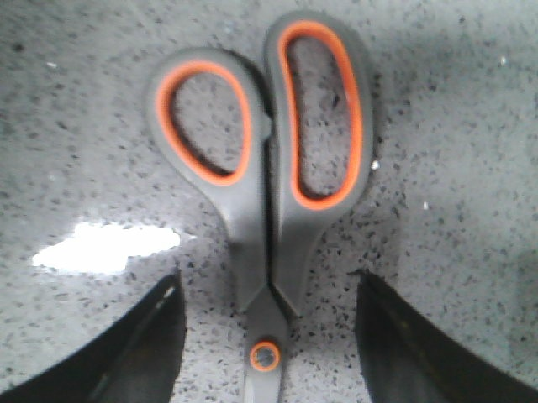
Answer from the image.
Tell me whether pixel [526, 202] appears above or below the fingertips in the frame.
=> above
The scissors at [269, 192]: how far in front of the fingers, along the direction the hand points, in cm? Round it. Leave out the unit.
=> 4
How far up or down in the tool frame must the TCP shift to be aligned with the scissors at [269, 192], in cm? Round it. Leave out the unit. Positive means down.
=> -2
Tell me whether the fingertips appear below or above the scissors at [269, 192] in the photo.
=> below
